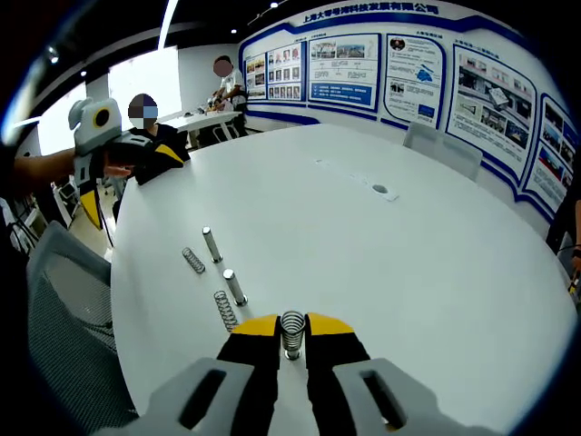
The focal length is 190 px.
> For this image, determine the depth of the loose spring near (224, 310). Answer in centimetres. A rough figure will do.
20 centimetres
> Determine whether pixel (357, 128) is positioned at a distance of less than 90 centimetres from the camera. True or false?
false
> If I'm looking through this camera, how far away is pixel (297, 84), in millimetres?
2489 millimetres
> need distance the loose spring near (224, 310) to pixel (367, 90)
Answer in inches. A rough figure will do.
97 inches
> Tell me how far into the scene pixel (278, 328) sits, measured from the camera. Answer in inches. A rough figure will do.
4 inches
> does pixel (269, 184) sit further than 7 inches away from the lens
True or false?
true
